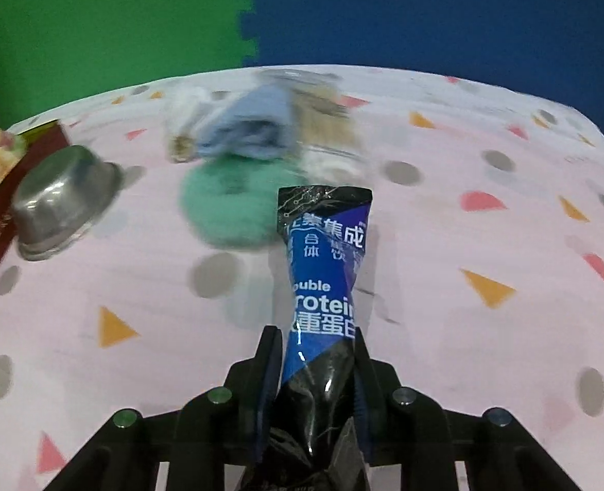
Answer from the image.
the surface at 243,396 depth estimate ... 0.08 m
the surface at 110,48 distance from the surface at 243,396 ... 0.58 m
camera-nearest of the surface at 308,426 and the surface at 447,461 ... the surface at 447,461
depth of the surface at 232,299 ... 0.17 m
